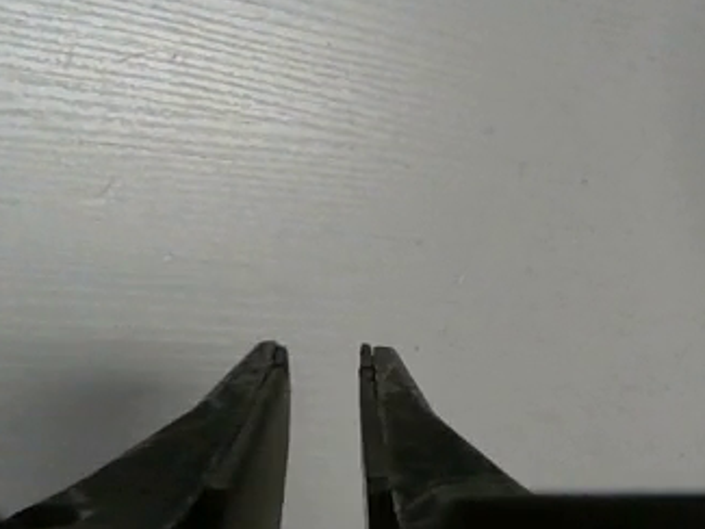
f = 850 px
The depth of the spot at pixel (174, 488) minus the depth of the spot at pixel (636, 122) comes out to -0.218 meters.
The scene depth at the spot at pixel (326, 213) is 0.267 meters.
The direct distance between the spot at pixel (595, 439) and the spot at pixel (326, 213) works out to 0.129 meters.
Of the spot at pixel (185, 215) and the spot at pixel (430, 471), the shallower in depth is the spot at pixel (430, 471).
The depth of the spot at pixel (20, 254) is 0.239 meters.
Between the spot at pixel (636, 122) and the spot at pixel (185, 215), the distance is 0.161 meters.
